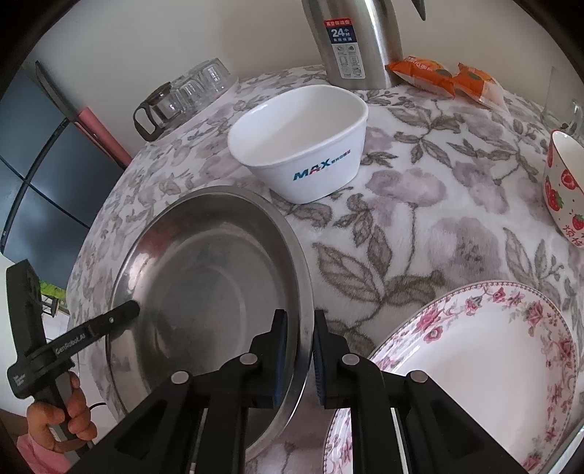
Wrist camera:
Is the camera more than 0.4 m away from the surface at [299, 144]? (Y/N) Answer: N
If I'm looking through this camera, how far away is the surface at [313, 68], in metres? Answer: 0.331 m
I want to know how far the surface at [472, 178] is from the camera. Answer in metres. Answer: 0.143 m
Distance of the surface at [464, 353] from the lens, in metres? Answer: 0.098 m
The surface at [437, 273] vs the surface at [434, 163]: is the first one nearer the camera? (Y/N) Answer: Y
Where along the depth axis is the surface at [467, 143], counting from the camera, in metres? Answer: 0.157 m
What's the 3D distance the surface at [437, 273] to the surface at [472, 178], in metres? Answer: 0.102 m
